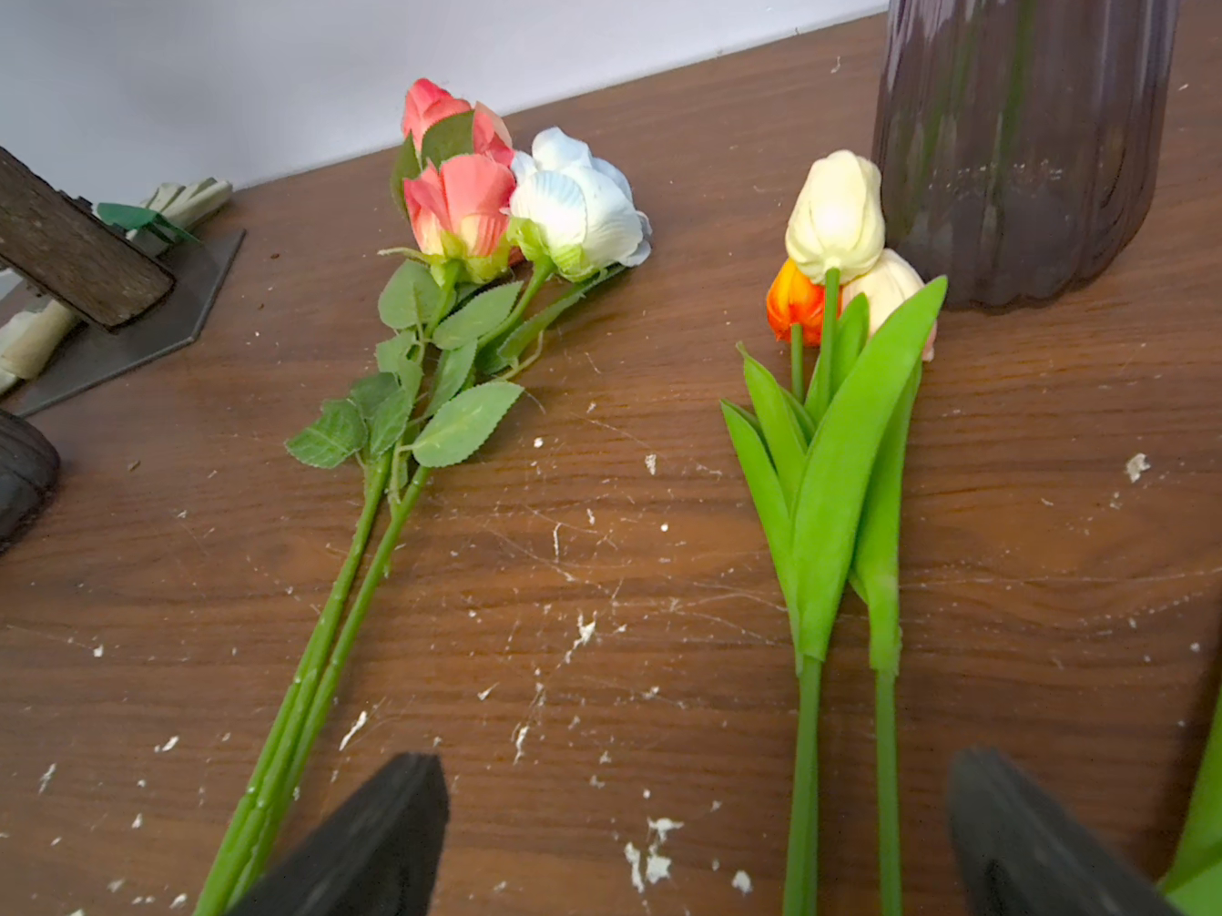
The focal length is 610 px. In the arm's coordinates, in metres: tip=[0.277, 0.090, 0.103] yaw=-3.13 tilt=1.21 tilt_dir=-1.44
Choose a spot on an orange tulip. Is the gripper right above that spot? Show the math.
Orange tulip: pixel (796, 294)
Going straight down, the gripper lands at: (785, 885)
Gap right in the image ~ 0.031 m
Gap up in the image ~ 0.184 m
Image right, in the arm's axes = (cos(yaw), sin(yaw)) = (cos(-3.13), sin(-3.13)) = (-1.000, -0.012)
Image up, in the arm's axes = (-sin(yaw), cos(yaw)) = (0.012, -1.000)
Move = gap right * image right + gap up * image up = 0.031 * (-1.000, -0.012) + 0.184 * (0.012, -1.000) = (-0.029, -0.184) m
New position = tip + move = (0.277, 0.090) + (-0.029, -0.184) = (0.248, -0.094) m
Length of the move = sqrt((-0.029)**2 + (-0.184)**2) = 0.186 m
Lined up (within 0.02 m)? 0.186 >= 0.02, so no
